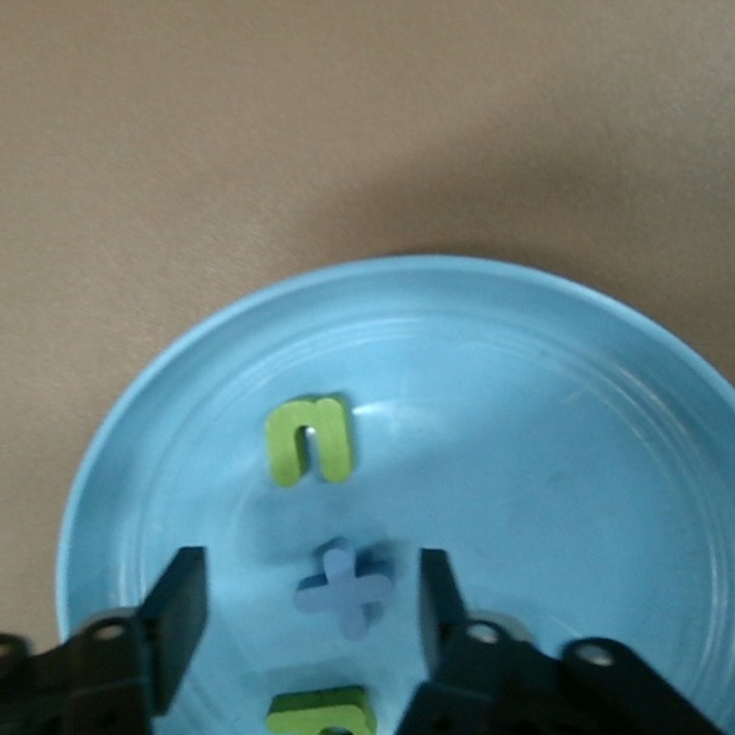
How much reach is still needed along the approach axis to get level with the blue-violet x-shaped letter at [343, 587]? (in millimeters) Roughly is fine.
9 mm
How much do the fingers need to go left or right to get in line with the blue-violet x-shaped letter at [343, 587]? (in millimeters) Roughly is fine.
right by 9 mm
Figure out the distance from the fingertips to the blue plate at [588, 460].
(a) 32 mm
(b) 52 mm
(c) 86 mm
(c)
